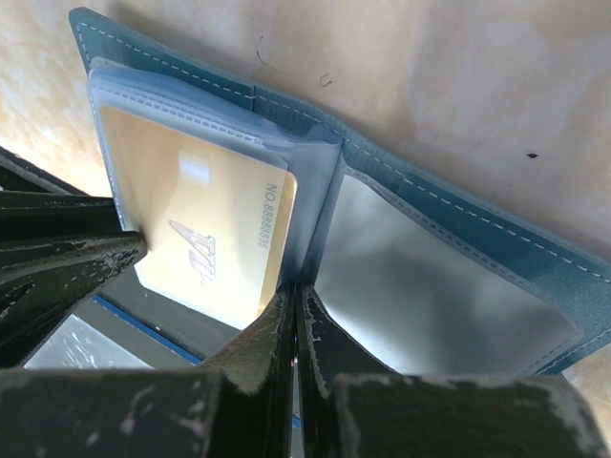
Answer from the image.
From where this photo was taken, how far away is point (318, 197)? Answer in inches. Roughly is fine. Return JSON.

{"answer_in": 4}

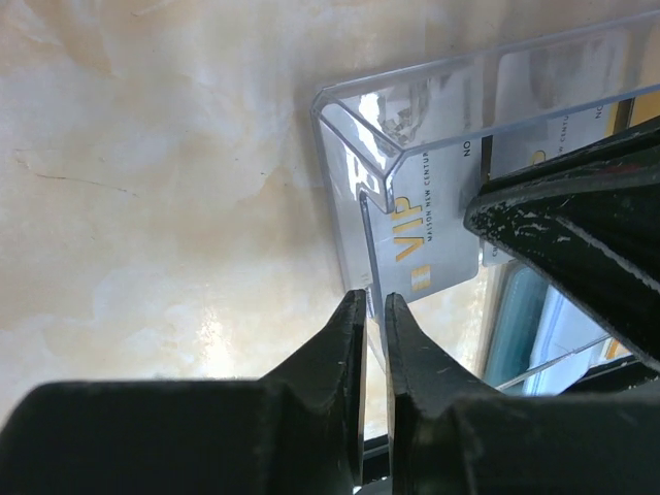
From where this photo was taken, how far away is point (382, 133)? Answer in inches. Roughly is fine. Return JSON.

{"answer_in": 6}

